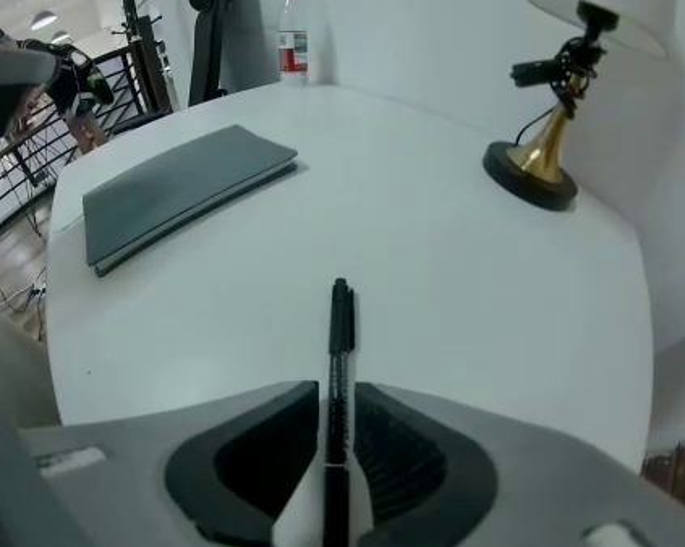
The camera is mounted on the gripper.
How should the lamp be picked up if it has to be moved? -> Upright, by its sturdy stem or base
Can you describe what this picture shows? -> A gripper holds a black pen over a white desk with a grey notebook, a lamp with a brass-coloured stem, and a bottle with a red label near the wall.
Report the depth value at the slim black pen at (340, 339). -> Approximately 13.4 cm
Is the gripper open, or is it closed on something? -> Closed on a pen
